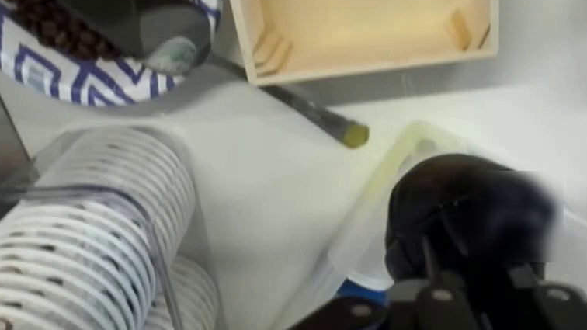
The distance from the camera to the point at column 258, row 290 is 46 centimeters.
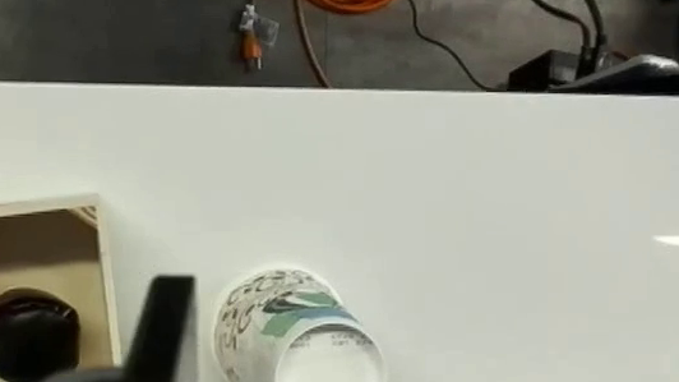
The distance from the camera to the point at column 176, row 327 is 13 centimeters.
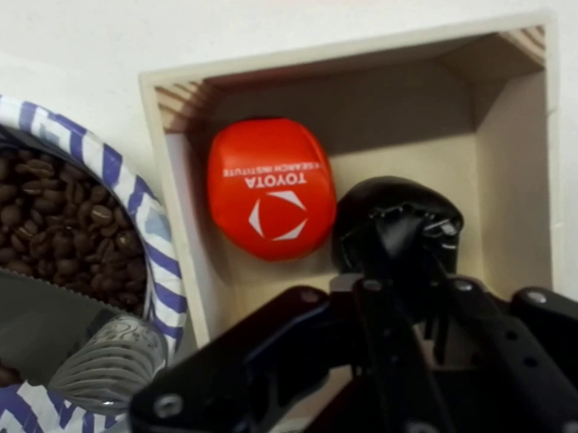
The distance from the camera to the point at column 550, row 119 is 14 centimeters.
